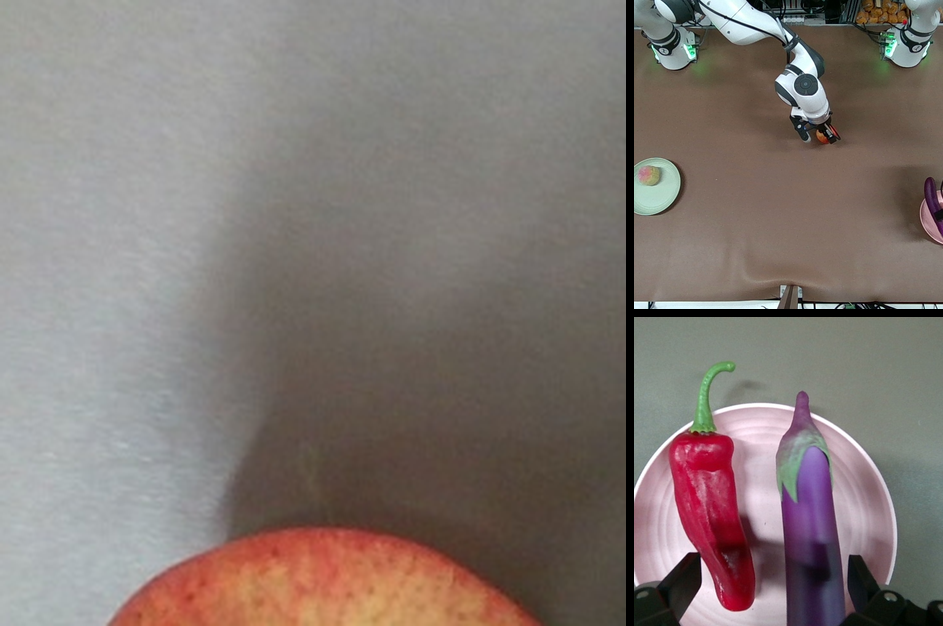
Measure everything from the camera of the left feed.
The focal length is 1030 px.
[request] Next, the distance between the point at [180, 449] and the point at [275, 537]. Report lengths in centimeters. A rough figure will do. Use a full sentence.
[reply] Between the point at [180, 449] and the point at [275, 537], the distance is 4 cm.
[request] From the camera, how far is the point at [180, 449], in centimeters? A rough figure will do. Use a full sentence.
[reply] The point at [180, 449] has a depth from the camera of 17 cm.
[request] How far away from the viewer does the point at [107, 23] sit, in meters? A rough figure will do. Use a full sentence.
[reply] Relative to the camera, the point at [107, 23] sits at a depth of 0.16 m.
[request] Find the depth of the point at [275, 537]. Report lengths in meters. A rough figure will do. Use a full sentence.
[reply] The point at [275, 537] has a depth from the camera of 0.14 m.
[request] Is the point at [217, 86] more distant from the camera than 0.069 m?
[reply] Yes
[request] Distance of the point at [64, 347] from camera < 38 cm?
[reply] Yes
